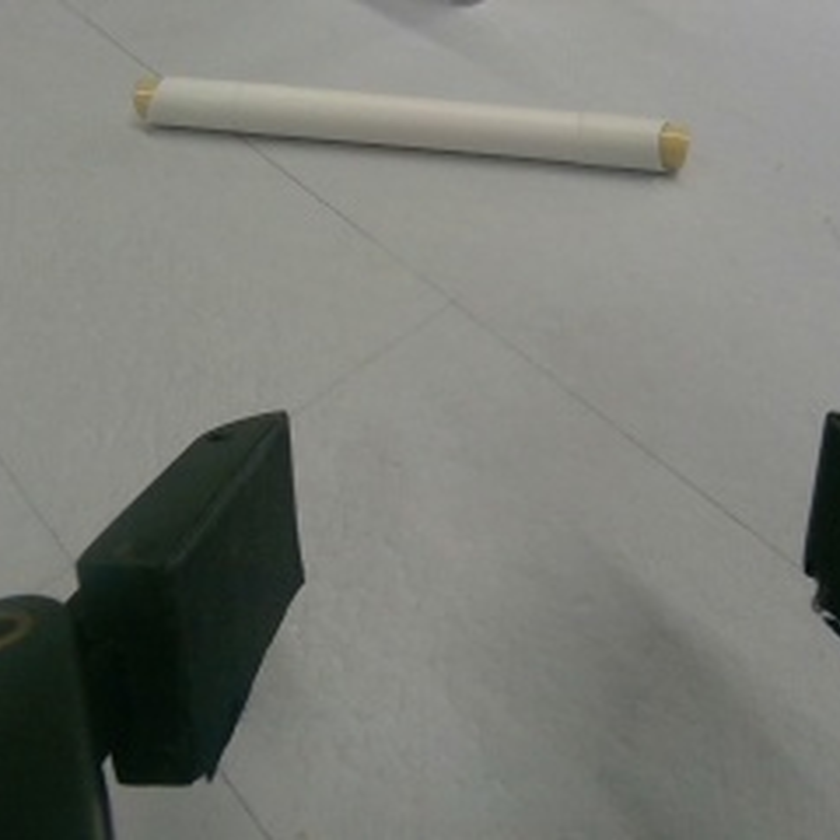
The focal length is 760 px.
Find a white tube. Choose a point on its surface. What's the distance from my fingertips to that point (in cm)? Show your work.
Where the fingertips would meet: pixel (545, 463), depth ≈ 11.2 cm
White tube: pixel (614, 141), depth ≈ 19.3 cm
Forward = object depth - fingertip depth = 19.3 - 11.2 = 8.1 cm
Right of the fingertips ≈ 2.4 cm
Down from the fingertips ≈ -7.7 cm
Total distance = √(forward² + right² + down²) = √(8.1² + 2.4² + (-7.7)²) = 11.4 cm
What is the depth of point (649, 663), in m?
0.127
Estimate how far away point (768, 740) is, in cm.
12.0
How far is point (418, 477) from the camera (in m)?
0.146
